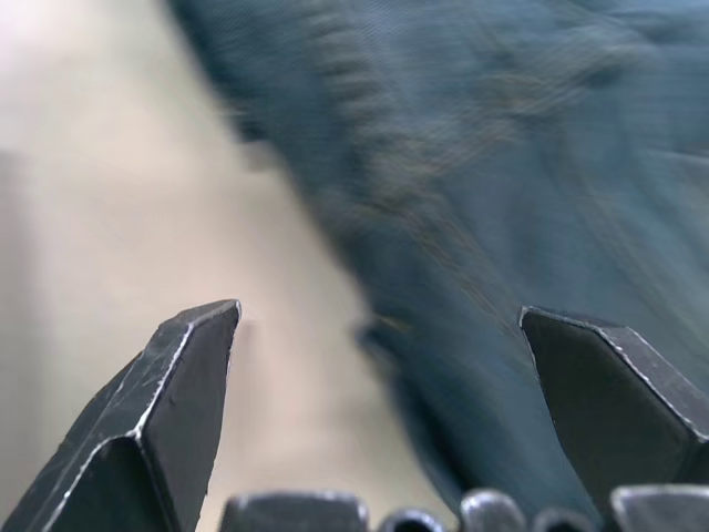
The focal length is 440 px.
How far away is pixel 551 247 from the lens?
0.13 metres

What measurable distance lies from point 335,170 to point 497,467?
0.287ft

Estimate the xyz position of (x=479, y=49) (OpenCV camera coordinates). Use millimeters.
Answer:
(41, -75, 148)

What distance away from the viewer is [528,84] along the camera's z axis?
149mm

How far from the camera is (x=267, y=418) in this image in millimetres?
109

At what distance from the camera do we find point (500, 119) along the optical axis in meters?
0.14

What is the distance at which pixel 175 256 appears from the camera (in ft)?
0.38

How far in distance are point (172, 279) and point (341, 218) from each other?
49mm

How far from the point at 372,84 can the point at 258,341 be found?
0.08 m

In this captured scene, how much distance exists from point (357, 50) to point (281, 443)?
4.46 inches

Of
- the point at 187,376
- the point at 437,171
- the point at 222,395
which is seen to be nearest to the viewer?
the point at 187,376

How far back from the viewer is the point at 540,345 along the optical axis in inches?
3.81

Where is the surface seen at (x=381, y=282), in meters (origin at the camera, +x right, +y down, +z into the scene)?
(0.006, 0.004, 0.116)

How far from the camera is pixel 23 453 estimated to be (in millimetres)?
90

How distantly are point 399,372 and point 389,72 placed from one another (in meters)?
0.09

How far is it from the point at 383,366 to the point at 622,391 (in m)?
0.06

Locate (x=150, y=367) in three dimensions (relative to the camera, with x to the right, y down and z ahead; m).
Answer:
(-0.033, 0.016, 0.067)

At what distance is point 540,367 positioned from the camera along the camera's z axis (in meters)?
0.10

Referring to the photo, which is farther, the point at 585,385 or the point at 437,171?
the point at 437,171

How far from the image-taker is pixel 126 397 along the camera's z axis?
0.205ft

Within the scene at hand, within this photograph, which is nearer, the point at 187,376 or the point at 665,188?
the point at 187,376

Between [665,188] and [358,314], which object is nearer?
[358,314]

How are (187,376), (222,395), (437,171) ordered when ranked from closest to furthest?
(187,376), (222,395), (437,171)
